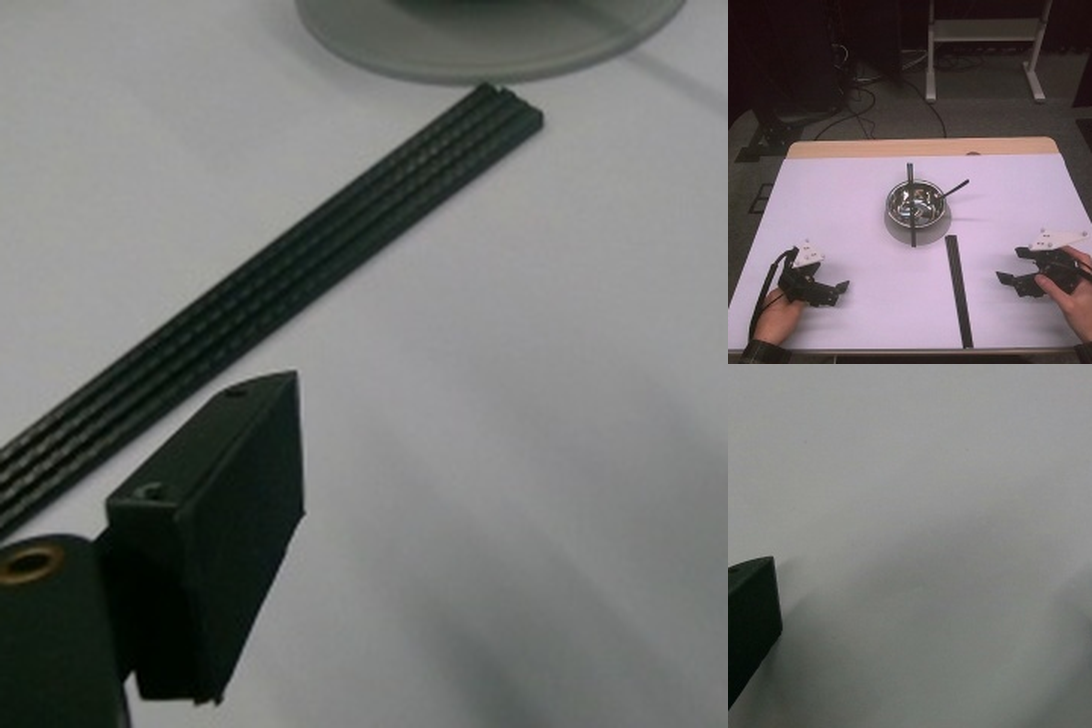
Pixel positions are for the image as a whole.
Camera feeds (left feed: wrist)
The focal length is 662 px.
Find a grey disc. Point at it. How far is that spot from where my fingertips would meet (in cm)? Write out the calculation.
Where the fingertips would meet: pixel (515, 402), depth ≈ 11.2 cm
Grey disc: pixel (490, 41), depth ≈ 23.1 cm
Forward = object depth − fingertip depth = 23.1 − 11.2 = 11.9 cm
Right of the fingertips ≈ 0.1 cm
Down from the fingertips ≈ -12.0 cm
Straight-line distance = √(forward² + right² + down²) = √(11.9² + 0.1² + (-12.0)²) = 16.9 cm
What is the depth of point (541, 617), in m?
0.135
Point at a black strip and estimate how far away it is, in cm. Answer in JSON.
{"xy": [217, 322], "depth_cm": 17.6}
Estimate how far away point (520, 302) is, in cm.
17.6
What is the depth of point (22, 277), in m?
0.195
